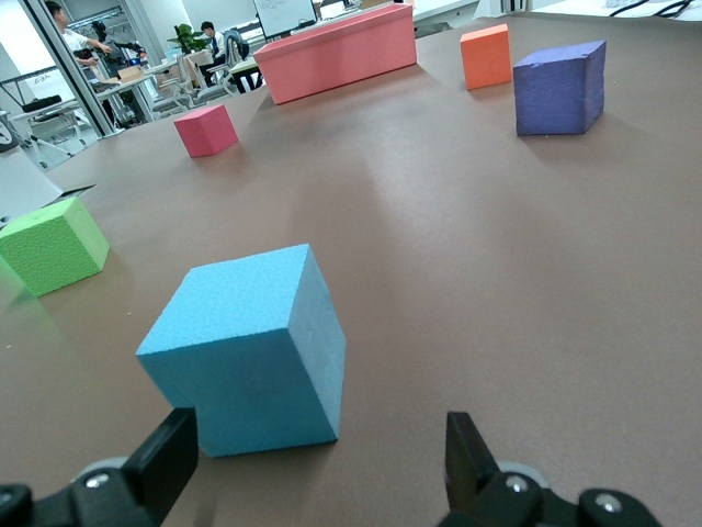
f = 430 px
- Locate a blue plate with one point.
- not in the image
- Any block in view? (Y/N)
- Y
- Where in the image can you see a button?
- no button in view
- need distance the point at 275,210 to the point at 257,200
Report lengths in millimetres.
- 45 mm
- Estimate the distance between the camera and the point at 536,249. Report lengths in millimetres.
- 249 mm
